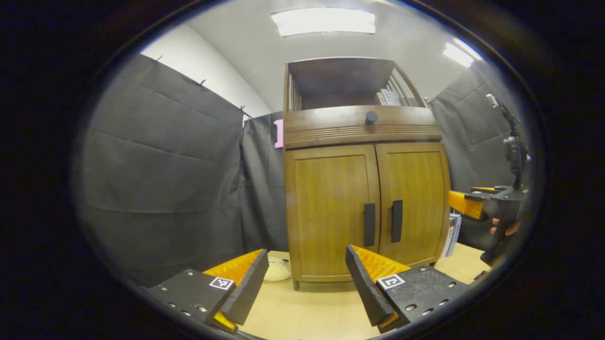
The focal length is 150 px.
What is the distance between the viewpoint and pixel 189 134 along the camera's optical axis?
91.1 cm

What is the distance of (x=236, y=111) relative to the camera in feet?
5.071

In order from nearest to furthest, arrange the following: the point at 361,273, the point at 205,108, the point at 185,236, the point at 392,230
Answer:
the point at 361,273
the point at 392,230
the point at 185,236
the point at 205,108

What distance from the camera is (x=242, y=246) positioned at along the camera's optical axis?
1145 mm

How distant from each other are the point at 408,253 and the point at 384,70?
3.173 feet

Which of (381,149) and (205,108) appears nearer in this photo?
(381,149)

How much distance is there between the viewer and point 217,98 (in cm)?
123.8

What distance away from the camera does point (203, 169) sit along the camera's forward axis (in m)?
1.017

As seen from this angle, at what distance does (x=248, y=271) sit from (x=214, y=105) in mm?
1617

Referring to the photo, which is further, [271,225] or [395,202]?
[271,225]

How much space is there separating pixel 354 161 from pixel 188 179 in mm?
1064

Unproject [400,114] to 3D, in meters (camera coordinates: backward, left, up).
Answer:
(-0.359, -0.299, 0.198)

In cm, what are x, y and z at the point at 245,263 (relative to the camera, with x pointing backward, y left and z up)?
(-10.1, 4.8, -8.9)

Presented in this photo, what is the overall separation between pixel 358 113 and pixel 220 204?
47.64 inches

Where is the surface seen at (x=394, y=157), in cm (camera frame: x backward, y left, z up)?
(-34.7, -24.6, 4.4)

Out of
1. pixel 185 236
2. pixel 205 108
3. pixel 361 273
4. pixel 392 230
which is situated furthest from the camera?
pixel 205 108

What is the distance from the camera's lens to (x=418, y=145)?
0.329 m

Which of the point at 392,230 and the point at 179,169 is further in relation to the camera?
the point at 179,169

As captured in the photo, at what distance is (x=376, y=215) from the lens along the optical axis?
1.121 feet

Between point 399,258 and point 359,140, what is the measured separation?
0.398 m

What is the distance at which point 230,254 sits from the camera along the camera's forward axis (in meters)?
0.989

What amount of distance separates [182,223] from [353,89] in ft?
4.953

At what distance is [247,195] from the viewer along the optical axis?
134.5 centimetres
